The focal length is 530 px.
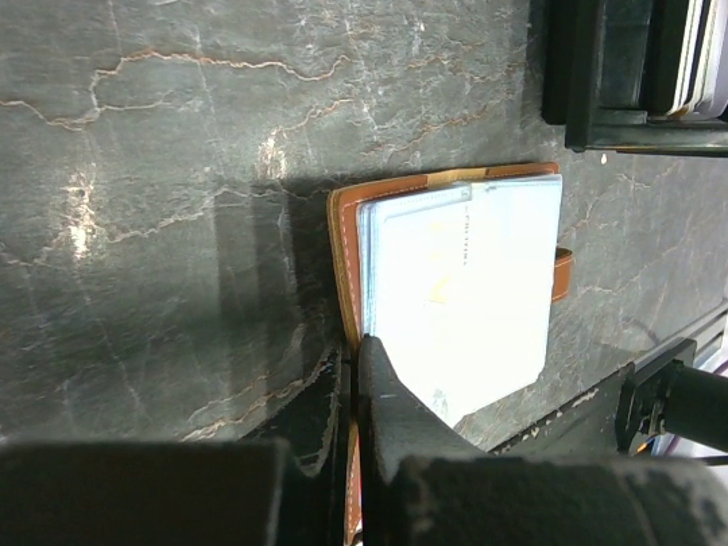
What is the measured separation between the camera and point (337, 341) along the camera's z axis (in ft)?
0.562

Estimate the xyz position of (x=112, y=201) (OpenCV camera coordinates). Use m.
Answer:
(-0.054, -0.015, 0.113)

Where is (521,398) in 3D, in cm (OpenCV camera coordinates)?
(8.4, 6.8, 28.3)

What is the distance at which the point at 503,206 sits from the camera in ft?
0.647

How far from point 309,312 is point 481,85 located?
0.111 metres

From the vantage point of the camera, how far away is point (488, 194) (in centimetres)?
19.0

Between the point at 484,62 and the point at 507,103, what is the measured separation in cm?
2.3

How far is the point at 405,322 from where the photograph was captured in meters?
0.166

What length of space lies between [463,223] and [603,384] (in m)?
0.259

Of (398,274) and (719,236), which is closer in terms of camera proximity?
(398,274)

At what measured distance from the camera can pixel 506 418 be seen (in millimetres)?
273

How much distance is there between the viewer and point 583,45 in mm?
207

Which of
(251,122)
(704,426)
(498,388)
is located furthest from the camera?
(704,426)

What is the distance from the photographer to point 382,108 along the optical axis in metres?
0.166

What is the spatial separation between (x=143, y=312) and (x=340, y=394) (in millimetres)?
53

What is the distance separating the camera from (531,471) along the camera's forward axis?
0.108 ft

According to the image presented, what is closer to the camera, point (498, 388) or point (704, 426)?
point (498, 388)

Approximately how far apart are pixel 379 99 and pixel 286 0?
0.136 ft

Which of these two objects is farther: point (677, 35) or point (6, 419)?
point (677, 35)

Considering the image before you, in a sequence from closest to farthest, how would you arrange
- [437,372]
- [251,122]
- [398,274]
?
1. [251,122]
2. [398,274]
3. [437,372]

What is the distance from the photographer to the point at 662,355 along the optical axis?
48.4 cm

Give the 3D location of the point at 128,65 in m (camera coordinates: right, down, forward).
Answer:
(-0.049, -0.043, 0.110)

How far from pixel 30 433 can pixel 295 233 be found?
79 mm
